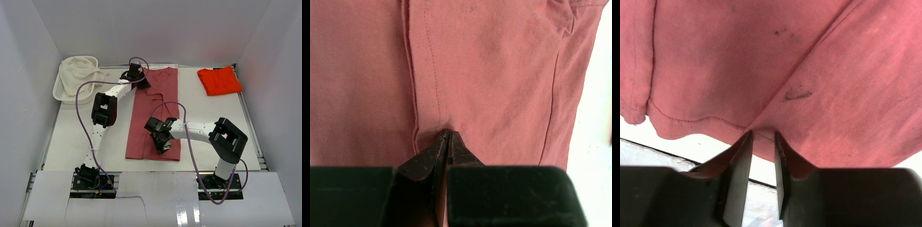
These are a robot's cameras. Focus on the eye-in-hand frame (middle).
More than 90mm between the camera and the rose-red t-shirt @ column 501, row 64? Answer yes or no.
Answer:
Yes.
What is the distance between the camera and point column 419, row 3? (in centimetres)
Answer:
11.5cm.
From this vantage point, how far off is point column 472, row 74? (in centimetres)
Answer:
15.3cm.
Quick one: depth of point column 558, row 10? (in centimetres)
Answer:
19.7cm.
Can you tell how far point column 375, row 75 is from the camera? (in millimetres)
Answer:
111mm.
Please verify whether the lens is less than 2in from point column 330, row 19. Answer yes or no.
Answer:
No.
